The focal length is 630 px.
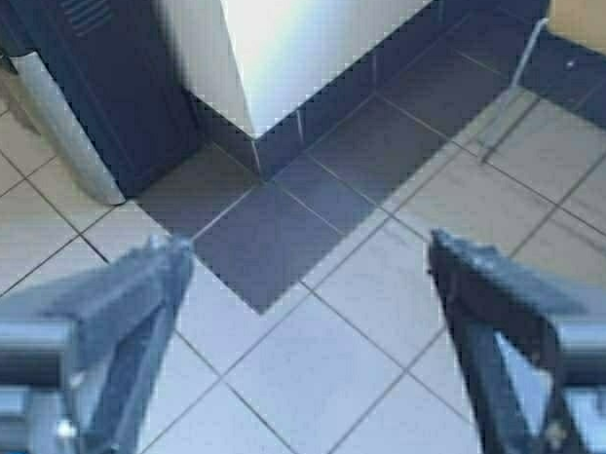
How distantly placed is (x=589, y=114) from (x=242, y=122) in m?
0.893

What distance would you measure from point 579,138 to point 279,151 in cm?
75.6

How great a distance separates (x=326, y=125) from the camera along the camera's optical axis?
63.65 inches

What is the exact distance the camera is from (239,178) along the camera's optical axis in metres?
1.604

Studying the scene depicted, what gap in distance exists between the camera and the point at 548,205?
1451 millimetres

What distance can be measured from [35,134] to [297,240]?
836mm

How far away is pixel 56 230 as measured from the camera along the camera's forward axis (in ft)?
5.206

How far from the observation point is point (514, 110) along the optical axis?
161.3 cm

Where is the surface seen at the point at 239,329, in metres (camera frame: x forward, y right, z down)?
(1.388, -0.139, 0.226)

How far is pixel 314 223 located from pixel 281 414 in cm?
45.5

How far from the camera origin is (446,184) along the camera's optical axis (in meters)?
1.516

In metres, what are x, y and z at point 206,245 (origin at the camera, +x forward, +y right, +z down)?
(1.511, -0.231, 0.043)

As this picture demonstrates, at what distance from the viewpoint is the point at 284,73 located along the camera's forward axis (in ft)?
4.462

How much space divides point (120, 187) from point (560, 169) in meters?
1.081

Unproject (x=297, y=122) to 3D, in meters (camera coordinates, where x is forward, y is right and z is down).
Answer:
(1.514, -0.013, -0.254)

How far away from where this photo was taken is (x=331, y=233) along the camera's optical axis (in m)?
1.484

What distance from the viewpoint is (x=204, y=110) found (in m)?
1.553

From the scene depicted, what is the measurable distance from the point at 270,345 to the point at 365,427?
268 millimetres
